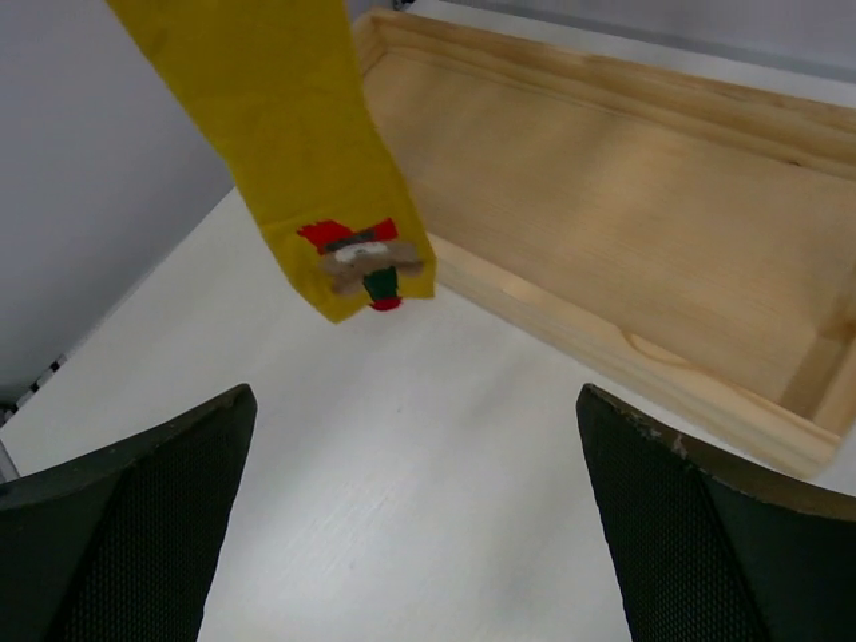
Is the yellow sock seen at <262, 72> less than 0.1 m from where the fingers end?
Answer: no
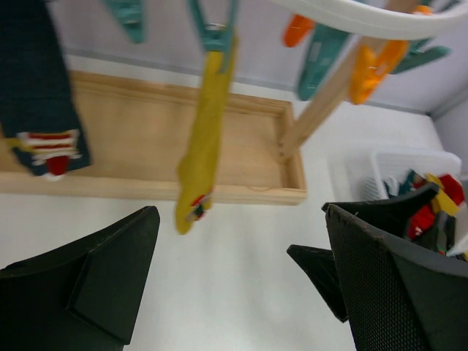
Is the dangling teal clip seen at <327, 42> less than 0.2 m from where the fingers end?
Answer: yes
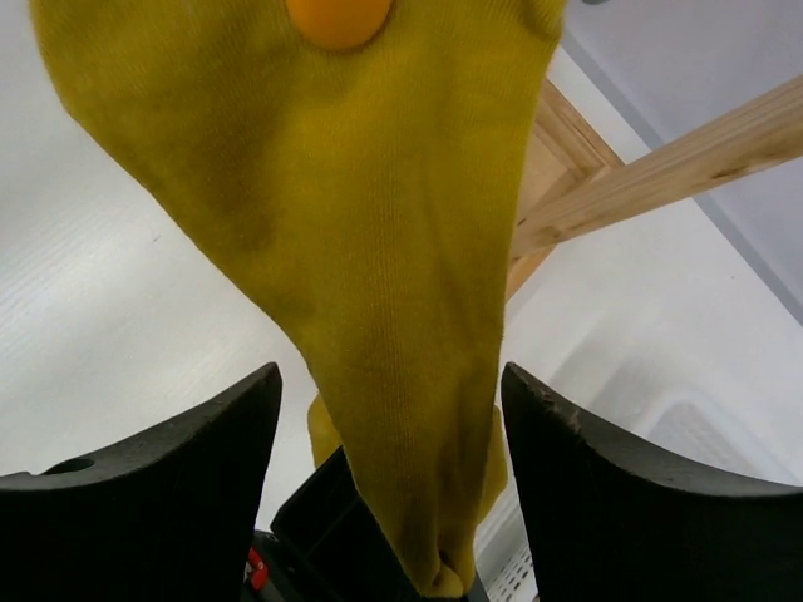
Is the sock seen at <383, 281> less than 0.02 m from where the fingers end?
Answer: no
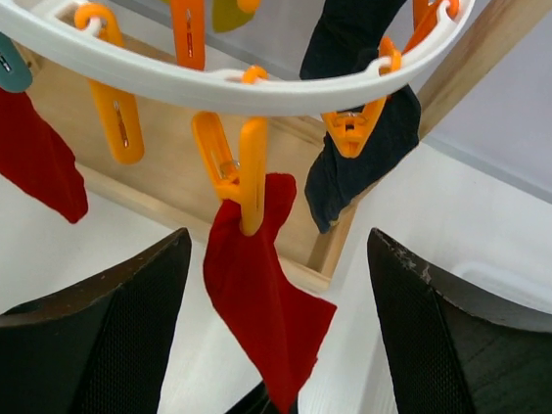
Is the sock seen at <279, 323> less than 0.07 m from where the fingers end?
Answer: no
